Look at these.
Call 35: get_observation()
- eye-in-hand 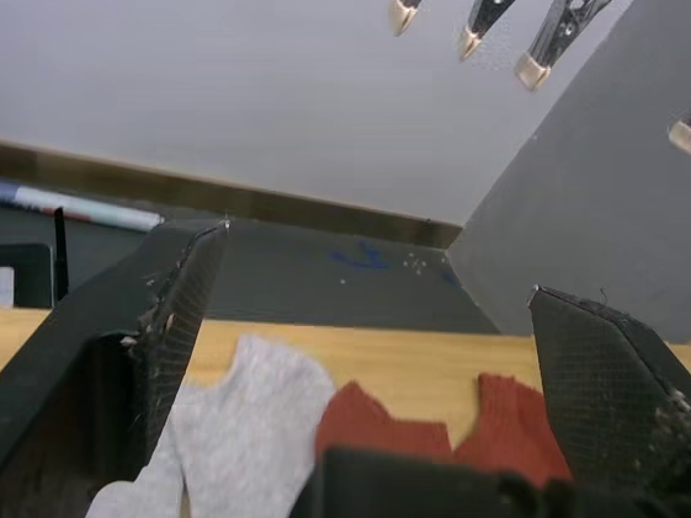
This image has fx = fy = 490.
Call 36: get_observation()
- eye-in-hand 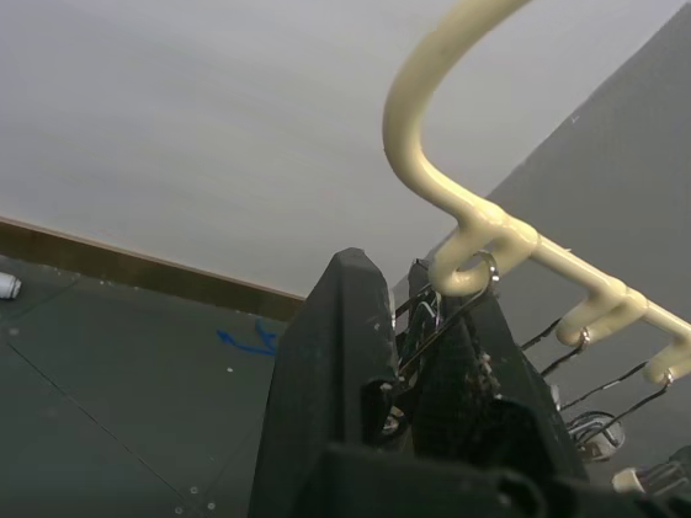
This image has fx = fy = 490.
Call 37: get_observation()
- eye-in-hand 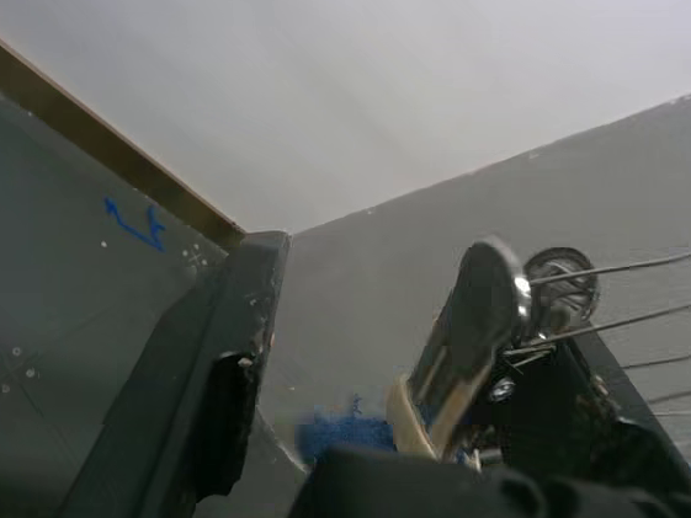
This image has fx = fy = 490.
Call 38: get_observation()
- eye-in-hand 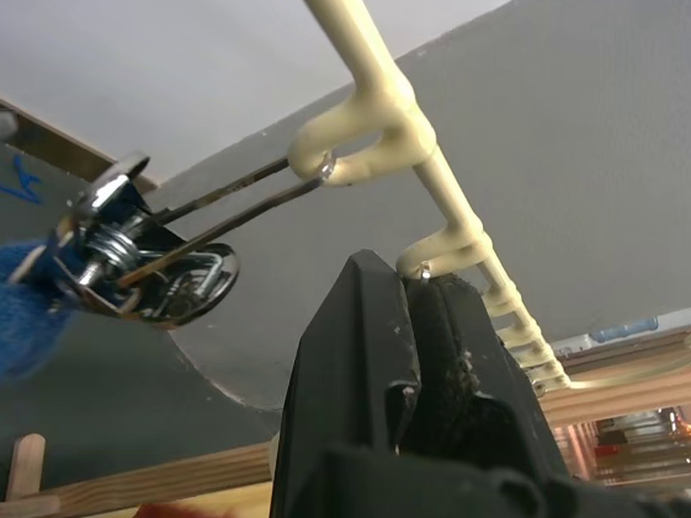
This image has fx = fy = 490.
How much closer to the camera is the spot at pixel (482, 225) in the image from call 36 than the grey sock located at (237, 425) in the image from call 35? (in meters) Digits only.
0.186

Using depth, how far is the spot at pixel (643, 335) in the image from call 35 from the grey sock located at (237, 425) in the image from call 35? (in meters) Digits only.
0.240

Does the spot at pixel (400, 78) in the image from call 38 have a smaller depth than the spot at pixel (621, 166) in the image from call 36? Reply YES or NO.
YES

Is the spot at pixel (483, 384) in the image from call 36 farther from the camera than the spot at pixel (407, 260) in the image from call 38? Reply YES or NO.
NO

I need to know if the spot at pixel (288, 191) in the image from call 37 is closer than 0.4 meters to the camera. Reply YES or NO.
NO

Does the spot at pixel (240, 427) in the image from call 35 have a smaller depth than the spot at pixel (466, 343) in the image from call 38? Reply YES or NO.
NO

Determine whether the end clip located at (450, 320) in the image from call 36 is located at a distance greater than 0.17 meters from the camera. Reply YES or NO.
NO

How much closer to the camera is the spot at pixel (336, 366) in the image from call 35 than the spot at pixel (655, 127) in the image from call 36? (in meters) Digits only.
0.470

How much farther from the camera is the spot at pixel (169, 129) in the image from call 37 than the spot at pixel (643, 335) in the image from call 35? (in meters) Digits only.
0.712

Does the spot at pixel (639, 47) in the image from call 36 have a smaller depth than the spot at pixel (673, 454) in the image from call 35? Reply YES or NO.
NO

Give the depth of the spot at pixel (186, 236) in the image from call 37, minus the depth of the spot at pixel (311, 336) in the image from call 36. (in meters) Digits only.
0.846

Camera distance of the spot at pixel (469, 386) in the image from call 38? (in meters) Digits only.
0.063

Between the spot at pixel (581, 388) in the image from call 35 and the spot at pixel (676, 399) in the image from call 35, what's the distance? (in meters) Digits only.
0.020

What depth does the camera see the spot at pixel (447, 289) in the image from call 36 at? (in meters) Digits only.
0.084

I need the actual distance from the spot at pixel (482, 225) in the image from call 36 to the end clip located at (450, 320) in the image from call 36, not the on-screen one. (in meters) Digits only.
0.021

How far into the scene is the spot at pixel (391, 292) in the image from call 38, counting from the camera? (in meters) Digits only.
0.077

